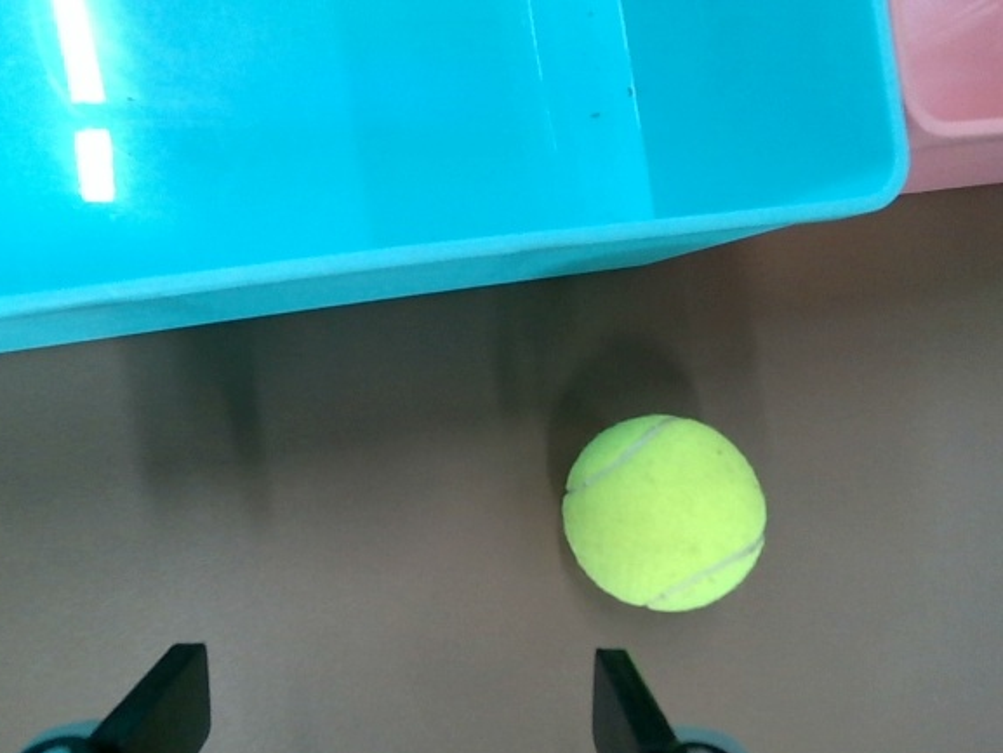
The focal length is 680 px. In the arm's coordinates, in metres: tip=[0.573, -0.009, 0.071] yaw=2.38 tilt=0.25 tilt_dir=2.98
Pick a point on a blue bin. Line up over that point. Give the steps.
Blue bin: at (112, 166)
Spot straight below the gripper: (373, 592)
Error right in the image ~ -0.087 m
Error up in the image ~ 0.148 m
Image right, in the arm's axes = (cos(yaw), sin(yaw)) = (cos(2.38), sin(2.38)) = (-0.724, 0.690)
Image up, in the arm's axes = (-sin(yaw), cos(yaw)) = (-0.690, -0.724)
Move = error right * image right + error up * image up = -0.087 * (-0.724, 0.690) + 0.148 * (-0.690, -0.724) = (-0.039, -0.167) m
Goal = tip + move = (0.573, -0.009) + (-0.039, -0.167) = (0.534, -0.176) m
Length of the move = sqrt((-0.039)**2 + (-0.167)**2) = 0.171 m
Already lined up (within 0.02 m)? 0.171 >= 0.02, so no
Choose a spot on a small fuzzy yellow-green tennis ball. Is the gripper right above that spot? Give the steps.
Small fuzzy yellow-green tennis ball: at (664, 512)
Spot straight below the gripper: (373, 592)
Error right in the image ~ 0.086 m
Error up in the image ~ 0.031 m
Image right, in the arm's axes = (cos(yaw), sin(yaw)) = (cos(2.38), sin(2.38)) = (-0.724, 0.690)
Image up, in the arm's axes = (-sin(yaw), cos(yaw)) = (-0.690, -0.724)
Move = error right * image right + error up * image up = 0.086 * (-0.724, 0.690) + 0.031 * (-0.690, -0.724) = (-0.084, 0.037) m
Goal = tip + move = (0.573, -0.009) + (-0.084, 0.037) = (0.489, 0.028) m
Length of the move = sqrt((-0.084)**2 + 0.037**2) = 0.092 m
Lined up (within 0.02 m)? 0.092 >= 0.02, so no
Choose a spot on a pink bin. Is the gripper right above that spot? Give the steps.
Pink bin: at (946, 39)
Spot straight below the gripper: (373, 592)
Error right in the image ~ 0.266 m
Error up in the image ~ 0.237 m
Image right, in the arm's axes = (cos(yaw), sin(yaw)) = (cos(2.38), sin(2.38)) = (-0.724, 0.690)
Image up, in the arm's axes = (-sin(yaw), cos(yaw)) = (-0.690, -0.724)
Move = error right * image right + error up * image up = 0.266 * (-0.724, 0.690) + 0.237 * (-0.690, -0.724) = (-0.356, 0.012) m
Goal = tip + move = (0.573, -0.009) + (-0.356, 0.012) = (0.217, 0.003) m
Length of the move = sqrt((-0.356)**2 + 0.012**2) = 0.356 m
Lined up (within 0.02 m)? 0.356 >= 0.02, so no
